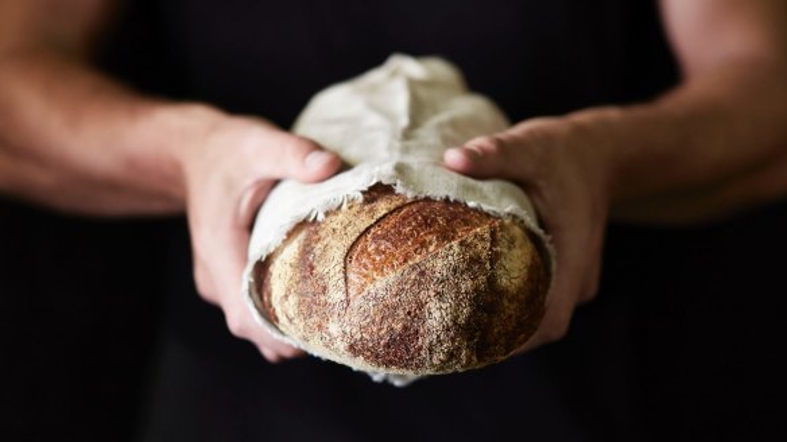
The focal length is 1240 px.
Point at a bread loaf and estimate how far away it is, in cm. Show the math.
Pixel: (404, 285)
Edges: (254, 279), (545, 287)
Size in the image = sqrt((545 - 254)^2 + (287 - 279)^2) = 291 px
Actual size: about 16.0 cm
Depth = focal length * actual size / size in the image = 1240 * 16.0 / 291 = 68.2 cm
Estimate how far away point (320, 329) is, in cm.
68.4
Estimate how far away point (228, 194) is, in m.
0.772
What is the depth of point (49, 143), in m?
0.987
